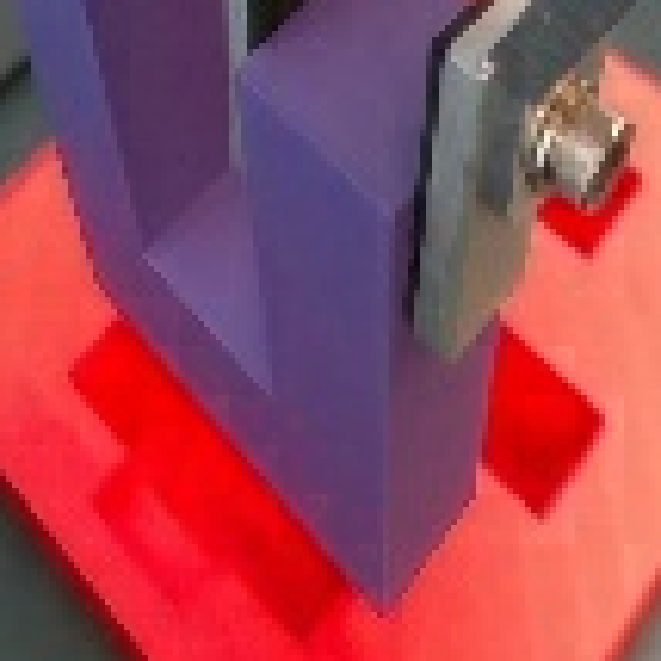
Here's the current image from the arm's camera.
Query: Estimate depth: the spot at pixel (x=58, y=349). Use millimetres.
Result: Around 312 millimetres.
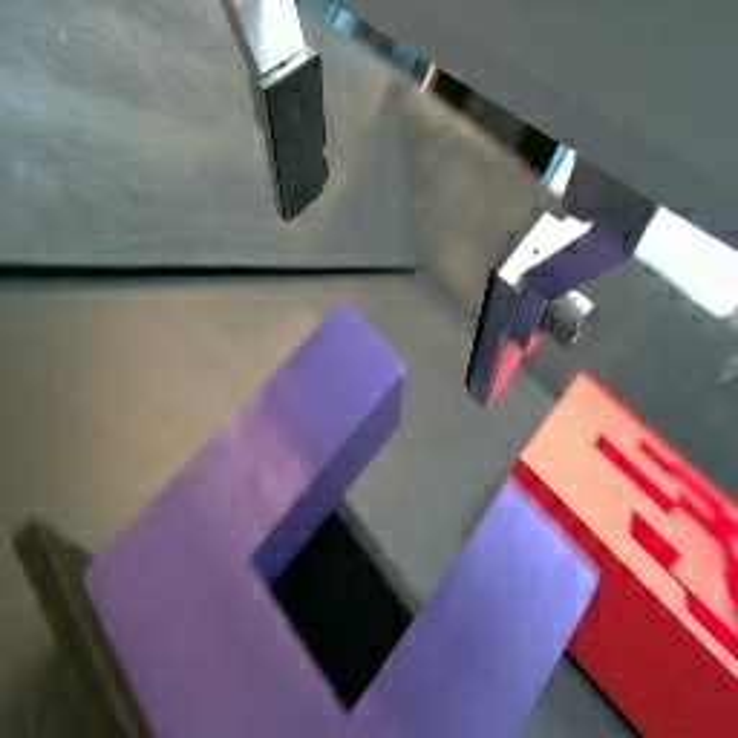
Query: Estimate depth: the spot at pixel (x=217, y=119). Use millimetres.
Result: Around 344 millimetres.
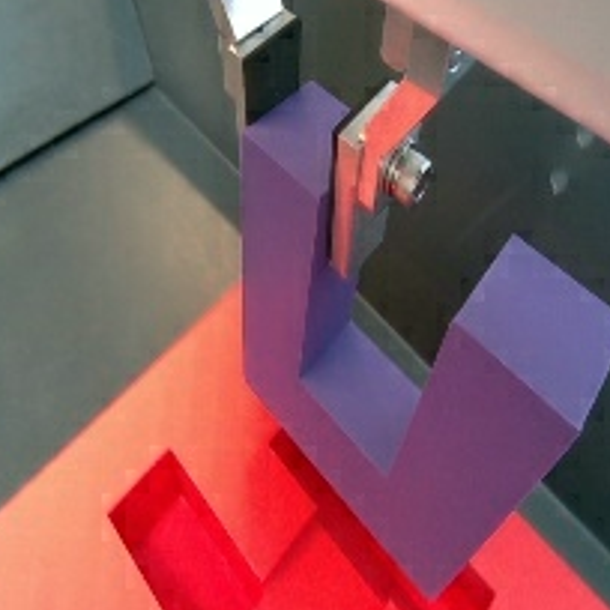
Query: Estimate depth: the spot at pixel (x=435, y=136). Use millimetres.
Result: Around 270 millimetres.
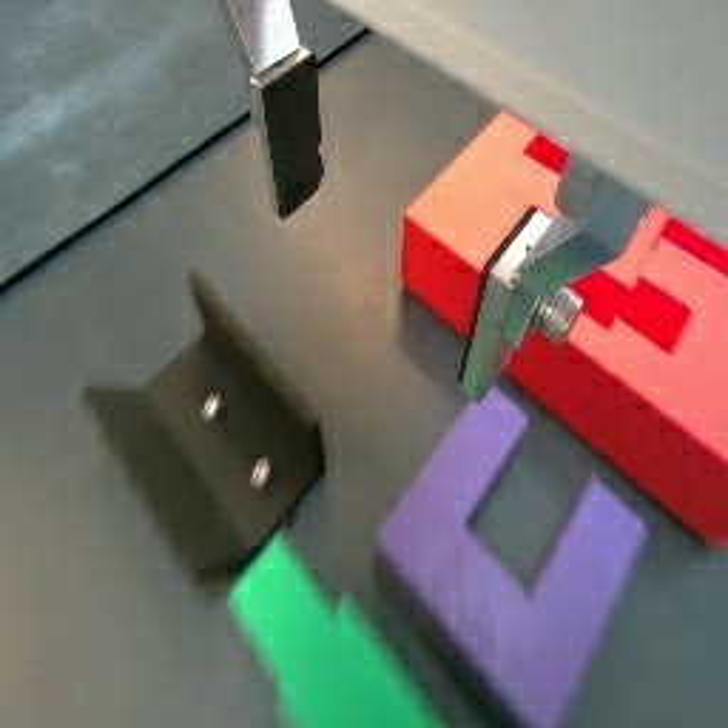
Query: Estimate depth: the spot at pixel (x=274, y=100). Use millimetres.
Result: Around 153 millimetres.
